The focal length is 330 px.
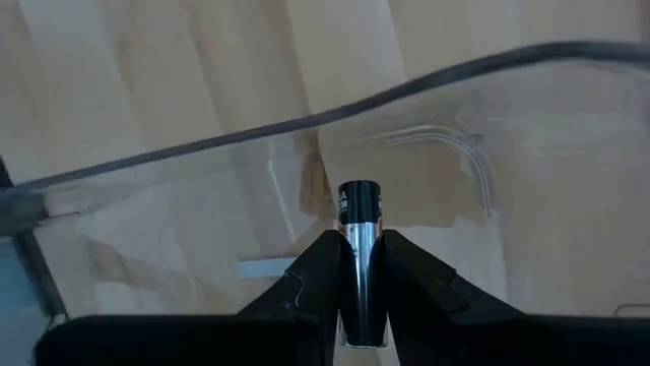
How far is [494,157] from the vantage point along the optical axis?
0.14m

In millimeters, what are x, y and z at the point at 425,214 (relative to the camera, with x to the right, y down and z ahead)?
(43, 13, 147)

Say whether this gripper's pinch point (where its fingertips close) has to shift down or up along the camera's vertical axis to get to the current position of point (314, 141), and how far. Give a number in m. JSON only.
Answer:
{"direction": "up", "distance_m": 0.038}

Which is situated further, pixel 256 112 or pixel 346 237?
pixel 256 112

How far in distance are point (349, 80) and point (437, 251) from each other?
86 mm

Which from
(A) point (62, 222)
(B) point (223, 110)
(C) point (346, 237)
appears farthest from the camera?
(A) point (62, 222)

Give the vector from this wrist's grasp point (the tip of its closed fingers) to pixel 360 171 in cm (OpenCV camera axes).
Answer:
(0.4, -2.5, 4.1)

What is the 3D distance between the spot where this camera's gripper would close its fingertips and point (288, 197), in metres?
0.06

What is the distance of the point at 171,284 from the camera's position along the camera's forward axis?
188mm

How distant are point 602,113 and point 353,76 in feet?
0.32

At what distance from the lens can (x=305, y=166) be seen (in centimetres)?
15.6

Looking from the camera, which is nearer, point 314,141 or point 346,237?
point 346,237

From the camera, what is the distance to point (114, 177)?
0.18m

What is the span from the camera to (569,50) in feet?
0.41

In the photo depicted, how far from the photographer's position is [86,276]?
20.3cm

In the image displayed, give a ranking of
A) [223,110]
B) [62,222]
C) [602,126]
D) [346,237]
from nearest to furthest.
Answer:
[346,237] → [602,126] → [223,110] → [62,222]

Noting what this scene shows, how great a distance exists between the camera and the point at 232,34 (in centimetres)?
15.2

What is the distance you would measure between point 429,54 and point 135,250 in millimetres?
186

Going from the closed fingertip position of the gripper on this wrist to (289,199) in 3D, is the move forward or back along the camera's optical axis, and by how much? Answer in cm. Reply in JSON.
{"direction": "forward", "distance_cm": 5.2}

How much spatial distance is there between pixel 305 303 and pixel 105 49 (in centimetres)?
18.1

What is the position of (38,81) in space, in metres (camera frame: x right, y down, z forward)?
(-0.162, -0.058, 0.184)

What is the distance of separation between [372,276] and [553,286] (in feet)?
0.34

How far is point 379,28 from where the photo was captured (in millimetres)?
137

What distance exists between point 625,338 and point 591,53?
0.418 ft

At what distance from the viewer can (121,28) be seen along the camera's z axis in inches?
6.49

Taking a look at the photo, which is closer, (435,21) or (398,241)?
(398,241)

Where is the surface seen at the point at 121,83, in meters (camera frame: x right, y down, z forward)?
(-0.108, -0.053, 0.171)
